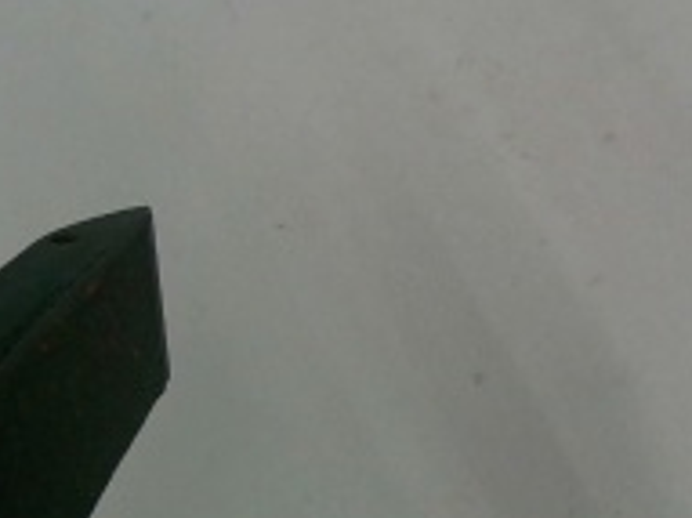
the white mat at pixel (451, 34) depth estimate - 192 millimetres
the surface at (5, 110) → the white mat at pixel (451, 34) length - 114 millimetres
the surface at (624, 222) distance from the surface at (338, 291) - 70 millimetres
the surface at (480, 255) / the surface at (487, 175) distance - 19 millimetres
